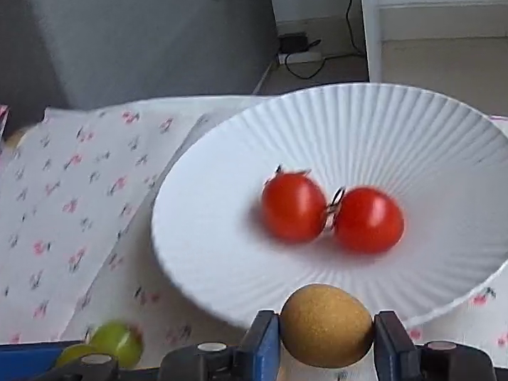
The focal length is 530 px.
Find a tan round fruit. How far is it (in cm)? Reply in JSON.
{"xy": [324, 323], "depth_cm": 14.0}
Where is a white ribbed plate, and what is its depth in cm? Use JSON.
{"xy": [458, 178], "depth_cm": 30.7}
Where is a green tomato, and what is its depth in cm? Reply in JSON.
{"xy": [118, 339], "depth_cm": 25.3}
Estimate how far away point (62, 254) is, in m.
0.340
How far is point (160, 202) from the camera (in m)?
0.296
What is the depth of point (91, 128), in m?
0.450
